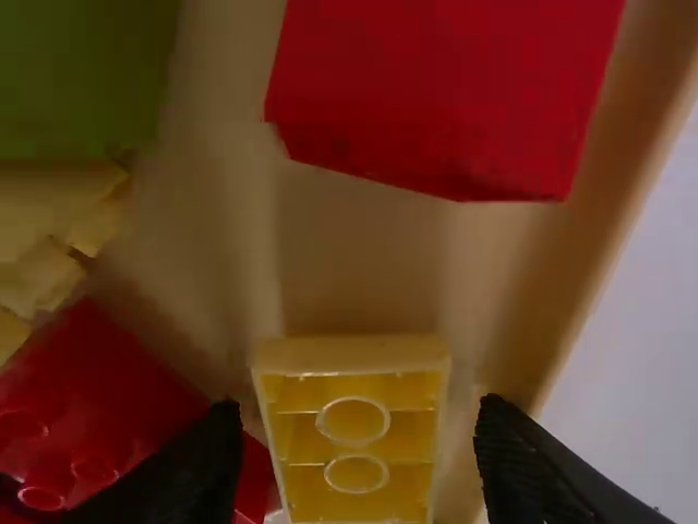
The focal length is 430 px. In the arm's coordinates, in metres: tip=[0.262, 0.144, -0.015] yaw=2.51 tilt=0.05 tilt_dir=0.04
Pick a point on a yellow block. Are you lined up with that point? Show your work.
Yellow block: at (354, 425)
Spot straight below the gripper: (360, 420)
Error right in the picture ≈ -0.001 m
Error up in the picture ≈ 0.002 m
Picture right, in the arm's axes = (cos(yaw), sin(yaw)) = (cos(2.51), sin(2.51)) = (-0.807, 0.590)
Picture up, in the arm's axes = (-sin(yaw), cos(yaw)) = (-0.590, -0.807)
Move = error right × picture right + error up × picture up = -0.001 × (-0.807, 0.590) + 0.002 × (-0.590, -0.807) = (0.000, -0.002) m
New position = tip + move = (0.262, 0.144) + (0.000, -0.002) = (0.262, 0.142) m
Length of the move = √(0.000² + (-0.002)²) = 0.002 m
Lined up (within 0.02 m)? 0.002 < 0.02, so yes
